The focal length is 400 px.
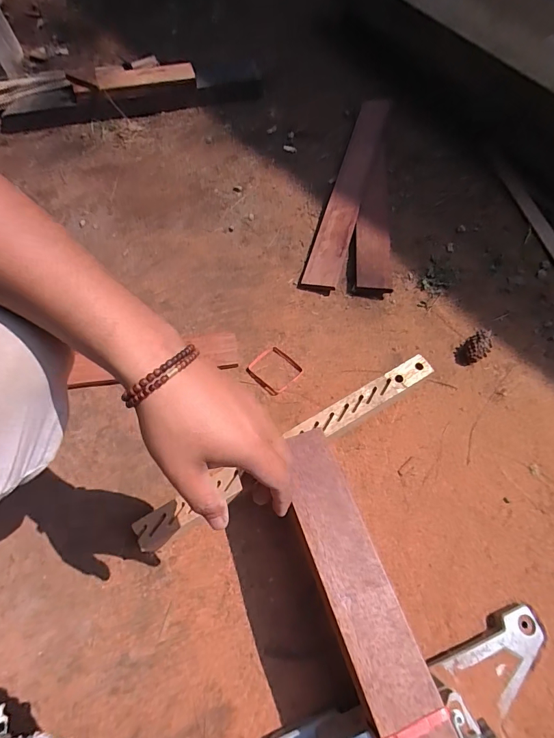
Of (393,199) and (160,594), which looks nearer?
(160,594)

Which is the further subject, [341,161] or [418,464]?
[341,161]

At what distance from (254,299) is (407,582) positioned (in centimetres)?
49.6

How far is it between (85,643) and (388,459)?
1.510ft

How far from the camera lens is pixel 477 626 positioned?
48.4cm

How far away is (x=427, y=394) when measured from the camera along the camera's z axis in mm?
634

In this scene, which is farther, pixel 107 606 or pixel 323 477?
pixel 107 606

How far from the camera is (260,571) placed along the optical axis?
0.518 metres

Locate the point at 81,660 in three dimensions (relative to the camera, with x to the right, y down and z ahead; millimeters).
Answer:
(-235, 351, 475)

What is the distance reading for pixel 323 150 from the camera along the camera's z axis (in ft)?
2.806

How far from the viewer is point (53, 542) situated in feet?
1.744

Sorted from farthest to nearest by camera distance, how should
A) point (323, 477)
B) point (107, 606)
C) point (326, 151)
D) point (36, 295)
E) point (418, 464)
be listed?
1. point (326, 151)
2. point (418, 464)
3. point (107, 606)
4. point (323, 477)
5. point (36, 295)

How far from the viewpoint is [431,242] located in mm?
774

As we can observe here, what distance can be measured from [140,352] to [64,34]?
4.166ft

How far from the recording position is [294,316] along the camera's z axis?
69.9 centimetres

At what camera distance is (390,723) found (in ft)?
1.128

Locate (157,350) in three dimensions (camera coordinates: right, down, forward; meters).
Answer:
(-0.075, -0.012, 0.252)

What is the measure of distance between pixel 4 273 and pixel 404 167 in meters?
0.828

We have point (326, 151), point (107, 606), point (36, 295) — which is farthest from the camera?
point (326, 151)

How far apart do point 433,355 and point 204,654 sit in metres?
0.548

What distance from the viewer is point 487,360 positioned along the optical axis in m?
0.660

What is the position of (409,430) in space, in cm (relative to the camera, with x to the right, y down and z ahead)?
(20.5, 9.5, 60.7)

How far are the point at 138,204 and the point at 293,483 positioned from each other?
0.639 m
